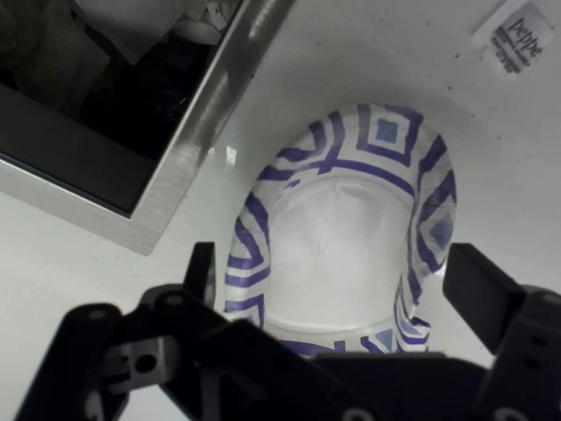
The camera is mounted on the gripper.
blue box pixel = Not in the image.
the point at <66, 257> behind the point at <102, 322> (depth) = 4.9 inches.
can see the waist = No.
